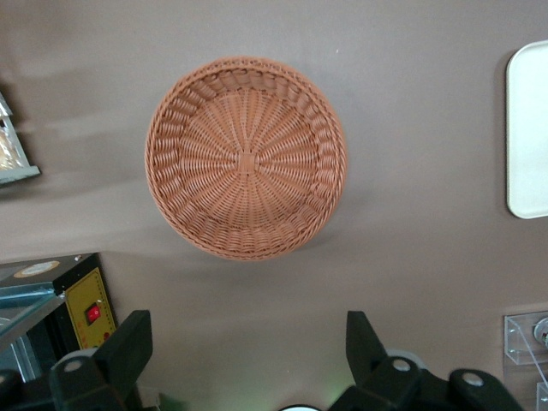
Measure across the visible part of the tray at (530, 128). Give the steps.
True size: about 26.5 cm
Opposite edges: (526, 45), (526, 218)
Size in the image = 218 - 45 = 173 px
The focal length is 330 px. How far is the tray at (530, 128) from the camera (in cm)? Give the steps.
Distance from the camera = focal length * true size / size in the image = 330 * 26.5 / 173 = 50.5 cm
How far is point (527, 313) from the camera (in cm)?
58.5
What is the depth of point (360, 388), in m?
0.087
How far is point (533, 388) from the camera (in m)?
0.617
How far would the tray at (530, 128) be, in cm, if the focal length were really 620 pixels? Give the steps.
Distance from the camera = focal length * true size / size in the image = 620 * 26.5 / 173 = 95.0 cm
